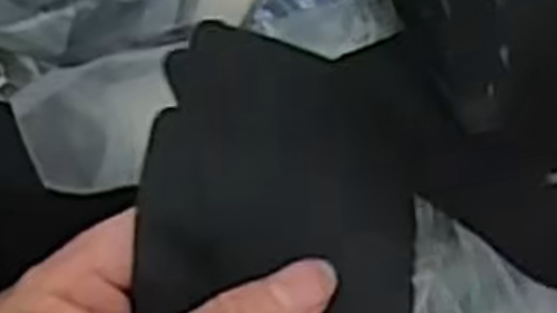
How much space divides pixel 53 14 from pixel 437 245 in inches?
6.18

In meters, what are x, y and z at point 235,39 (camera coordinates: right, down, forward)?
(-0.012, -0.031, 0.328)

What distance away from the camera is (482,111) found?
1.411ft

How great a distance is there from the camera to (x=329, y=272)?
1.024 feet

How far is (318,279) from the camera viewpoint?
31.1 centimetres

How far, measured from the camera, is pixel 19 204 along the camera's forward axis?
339 mm

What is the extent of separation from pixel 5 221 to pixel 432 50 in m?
0.172

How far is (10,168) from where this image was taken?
1.104 feet

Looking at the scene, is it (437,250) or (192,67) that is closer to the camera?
(192,67)

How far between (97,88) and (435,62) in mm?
119

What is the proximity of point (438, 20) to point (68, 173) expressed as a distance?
0.141m

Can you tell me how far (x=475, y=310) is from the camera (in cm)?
42.7

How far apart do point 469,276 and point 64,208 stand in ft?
0.517

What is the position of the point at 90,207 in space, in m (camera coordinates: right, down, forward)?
(-0.054, 0.015, 0.345)

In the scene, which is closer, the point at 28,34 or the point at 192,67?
the point at 192,67

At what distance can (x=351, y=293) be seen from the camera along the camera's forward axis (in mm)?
314

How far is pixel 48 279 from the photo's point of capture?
310 millimetres

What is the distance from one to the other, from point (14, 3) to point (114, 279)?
13.2 centimetres

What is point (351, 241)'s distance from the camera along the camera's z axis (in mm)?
317

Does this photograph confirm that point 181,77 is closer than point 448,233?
Yes

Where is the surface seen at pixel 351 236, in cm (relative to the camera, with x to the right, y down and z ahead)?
(1.9, 2.1, 31.7)
